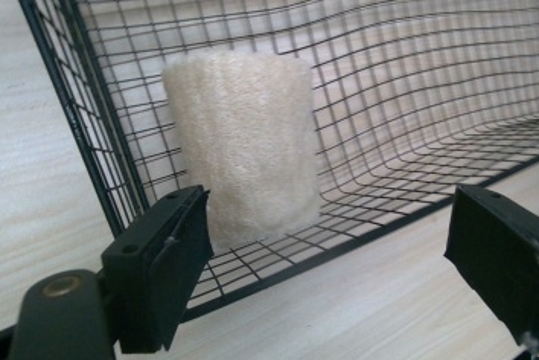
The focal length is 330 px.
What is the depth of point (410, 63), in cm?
23.8
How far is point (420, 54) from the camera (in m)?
0.242
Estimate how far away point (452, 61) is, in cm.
25.3
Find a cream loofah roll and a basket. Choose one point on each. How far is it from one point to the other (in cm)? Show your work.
Cream loofah roll: pixel (239, 95), depth ≈ 12.6 cm
Basket: pixel (463, 87), depth ≈ 25.8 cm
Offset in the image plane ≈ 15.8 cm
Depth offset = 25.8 - 12.6 = 13.2 cm
Distance = √(offset in the image plane² + depth offset²) = √(15.8² + 13.2²) = 20.6 cm
